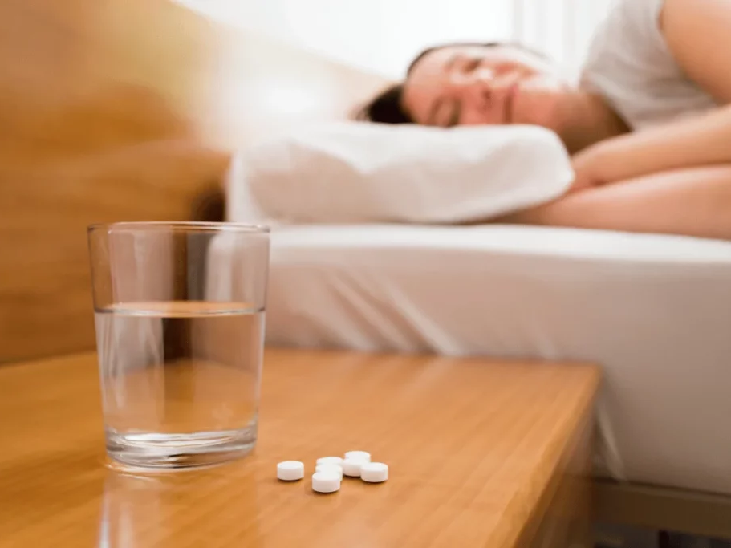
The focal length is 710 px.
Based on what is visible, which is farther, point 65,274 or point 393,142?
point 393,142

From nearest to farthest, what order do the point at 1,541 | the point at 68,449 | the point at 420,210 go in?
1. the point at 1,541
2. the point at 68,449
3. the point at 420,210

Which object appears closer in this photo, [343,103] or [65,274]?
[65,274]

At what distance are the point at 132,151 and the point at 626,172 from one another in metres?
0.65

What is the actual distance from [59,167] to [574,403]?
60 centimetres

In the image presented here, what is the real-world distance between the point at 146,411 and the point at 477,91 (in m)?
1.03

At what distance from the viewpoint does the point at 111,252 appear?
1.22ft

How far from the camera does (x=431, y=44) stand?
7.38 ft

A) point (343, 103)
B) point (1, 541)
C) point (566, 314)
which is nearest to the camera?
point (1, 541)

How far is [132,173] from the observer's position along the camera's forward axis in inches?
35.4

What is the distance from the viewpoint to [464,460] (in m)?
0.39

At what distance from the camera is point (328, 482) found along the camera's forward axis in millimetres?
335

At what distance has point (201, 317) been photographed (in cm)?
38

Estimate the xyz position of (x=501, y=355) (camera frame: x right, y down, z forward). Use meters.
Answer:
(0.14, 0.09, 0.76)

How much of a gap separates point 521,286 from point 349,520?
0.49 metres

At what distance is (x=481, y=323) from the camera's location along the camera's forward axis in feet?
2.52

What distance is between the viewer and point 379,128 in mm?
1005

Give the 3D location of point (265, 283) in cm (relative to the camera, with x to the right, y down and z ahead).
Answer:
(-6, 1, 41)

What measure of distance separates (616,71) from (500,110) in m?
0.20

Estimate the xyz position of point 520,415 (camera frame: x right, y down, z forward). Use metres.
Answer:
(0.11, 0.10, 0.49)

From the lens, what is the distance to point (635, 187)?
34.6 inches

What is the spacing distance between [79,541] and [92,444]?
15cm
